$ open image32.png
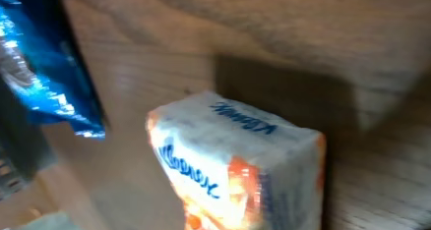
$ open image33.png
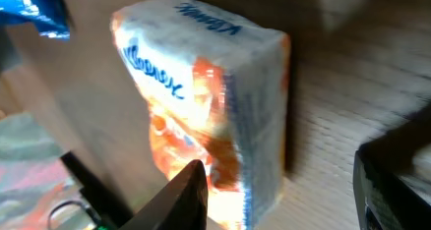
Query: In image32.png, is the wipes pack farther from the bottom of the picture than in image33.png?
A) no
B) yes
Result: A
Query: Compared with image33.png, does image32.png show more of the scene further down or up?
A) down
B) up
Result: B
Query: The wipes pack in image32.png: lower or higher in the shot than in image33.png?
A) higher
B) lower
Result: B
